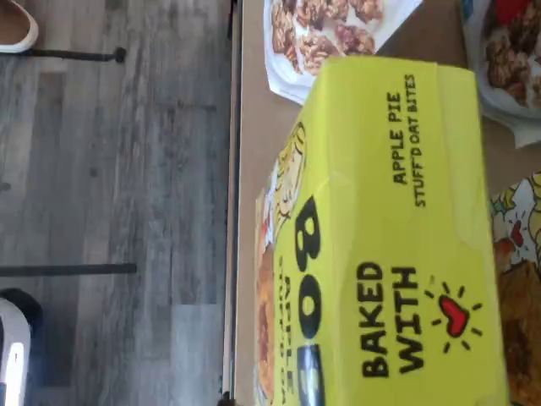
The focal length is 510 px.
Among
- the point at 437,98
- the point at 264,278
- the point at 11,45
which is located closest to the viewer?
the point at 437,98

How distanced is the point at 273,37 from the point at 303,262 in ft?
0.583

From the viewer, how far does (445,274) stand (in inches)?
5.43

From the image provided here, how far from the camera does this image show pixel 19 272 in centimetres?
96.0

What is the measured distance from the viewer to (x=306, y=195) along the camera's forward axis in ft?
0.522

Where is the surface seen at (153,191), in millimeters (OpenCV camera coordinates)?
(-252, -42, 1032)

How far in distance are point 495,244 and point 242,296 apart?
135 mm

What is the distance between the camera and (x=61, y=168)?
3.365 ft

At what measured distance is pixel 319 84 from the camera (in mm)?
157

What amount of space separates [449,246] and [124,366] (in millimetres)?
899

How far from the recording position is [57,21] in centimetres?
112.0

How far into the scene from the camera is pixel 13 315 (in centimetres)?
68.2

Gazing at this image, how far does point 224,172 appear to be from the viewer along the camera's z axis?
106.0 cm

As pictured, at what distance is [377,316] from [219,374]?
870mm

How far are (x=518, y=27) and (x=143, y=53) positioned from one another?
3.172 feet

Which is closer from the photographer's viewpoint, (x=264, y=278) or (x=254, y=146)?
(x=264, y=278)

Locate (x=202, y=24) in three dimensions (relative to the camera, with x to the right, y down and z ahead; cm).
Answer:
(-17.0, -42.4, 115.5)

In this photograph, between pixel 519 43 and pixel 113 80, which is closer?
pixel 519 43

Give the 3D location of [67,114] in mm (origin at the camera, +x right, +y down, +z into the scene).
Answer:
(-435, -202, 1060)

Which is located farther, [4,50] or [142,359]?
[4,50]

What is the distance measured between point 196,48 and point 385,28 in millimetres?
985

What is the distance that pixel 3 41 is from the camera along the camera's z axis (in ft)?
3.411

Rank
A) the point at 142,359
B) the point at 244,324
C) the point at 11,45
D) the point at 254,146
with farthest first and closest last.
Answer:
the point at 11,45
the point at 142,359
the point at 254,146
the point at 244,324
